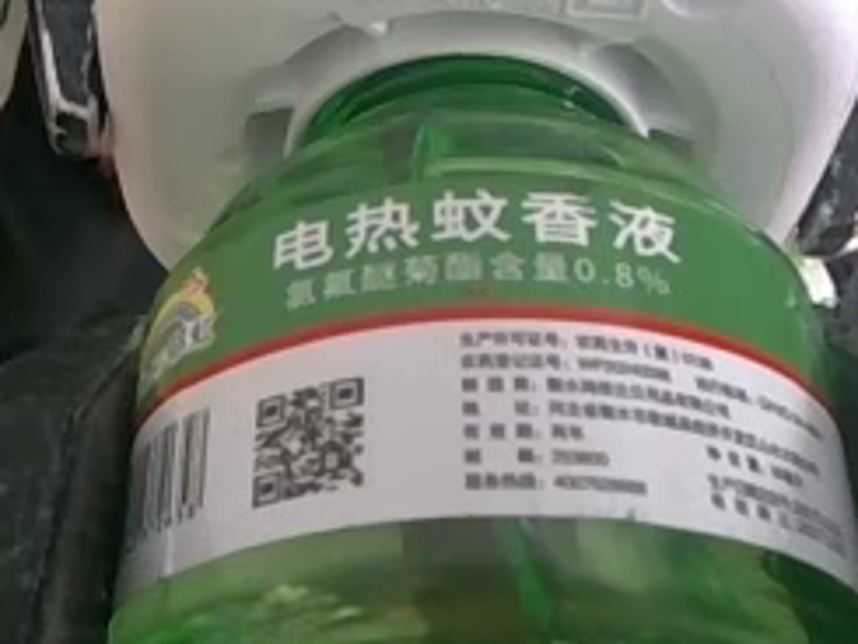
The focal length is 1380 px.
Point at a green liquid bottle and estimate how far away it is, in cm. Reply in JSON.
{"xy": [495, 551], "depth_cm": 6.2}
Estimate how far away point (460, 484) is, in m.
0.062
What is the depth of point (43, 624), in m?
0.063
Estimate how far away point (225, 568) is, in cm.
6.5
